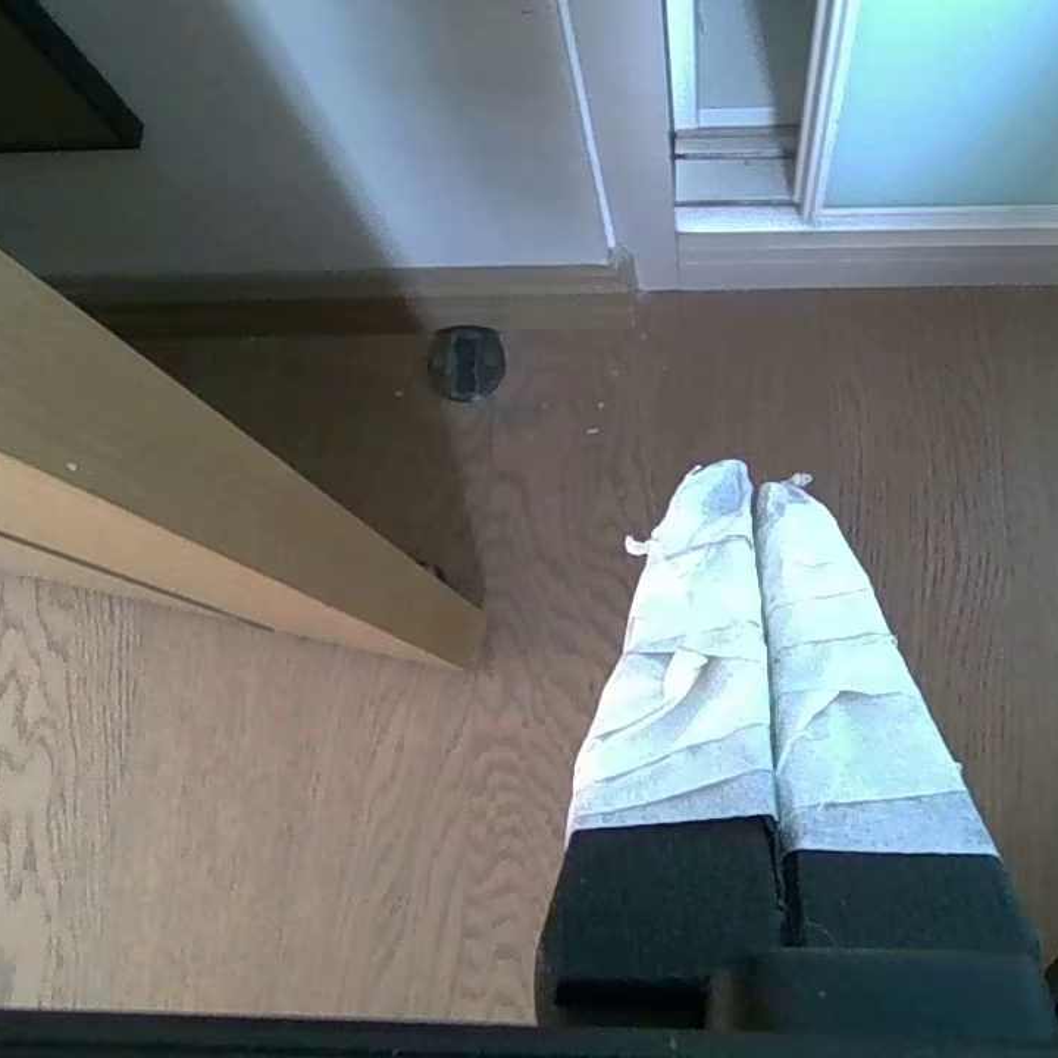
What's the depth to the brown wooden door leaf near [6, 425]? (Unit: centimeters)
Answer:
About 23.3cm from the camera.
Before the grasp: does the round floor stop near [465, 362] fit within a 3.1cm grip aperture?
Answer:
No.
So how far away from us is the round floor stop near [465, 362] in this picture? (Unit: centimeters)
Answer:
76.1cm or so.
